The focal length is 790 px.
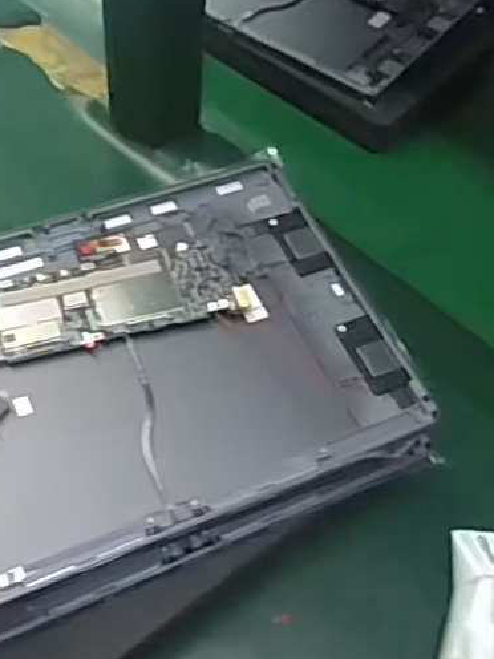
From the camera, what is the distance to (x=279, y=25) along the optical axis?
62.9cm

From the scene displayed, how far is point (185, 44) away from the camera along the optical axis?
50.2 centimetres

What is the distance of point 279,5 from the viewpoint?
2.119ft

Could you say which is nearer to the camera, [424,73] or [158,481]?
[158,481]

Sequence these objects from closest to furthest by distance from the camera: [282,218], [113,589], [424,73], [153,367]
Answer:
[113,589], [153,367], [282,218], [424,73]

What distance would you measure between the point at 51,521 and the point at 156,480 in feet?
0.151

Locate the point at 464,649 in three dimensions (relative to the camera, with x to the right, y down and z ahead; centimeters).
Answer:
(9.4, 13.8, 33.3)

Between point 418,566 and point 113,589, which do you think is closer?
point 113,589

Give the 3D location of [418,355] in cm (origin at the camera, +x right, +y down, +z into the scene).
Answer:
(9.6, 1.6, 45.4)

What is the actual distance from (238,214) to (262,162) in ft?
0.117

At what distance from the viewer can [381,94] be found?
0.584m

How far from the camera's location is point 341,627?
0.361 metres

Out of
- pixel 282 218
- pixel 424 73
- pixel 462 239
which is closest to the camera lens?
pixel 282 218

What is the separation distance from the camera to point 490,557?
0.371 meters

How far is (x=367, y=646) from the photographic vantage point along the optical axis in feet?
1.158

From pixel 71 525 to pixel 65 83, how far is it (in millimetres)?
378

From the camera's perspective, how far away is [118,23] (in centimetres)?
49.6

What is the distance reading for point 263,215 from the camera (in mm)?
413

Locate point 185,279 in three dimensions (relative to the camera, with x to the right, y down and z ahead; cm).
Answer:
(-2.9, -2.2, 38.0)

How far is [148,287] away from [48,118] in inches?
9.53

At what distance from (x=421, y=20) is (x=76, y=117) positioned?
0.279 meters

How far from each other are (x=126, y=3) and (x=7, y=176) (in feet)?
0.440
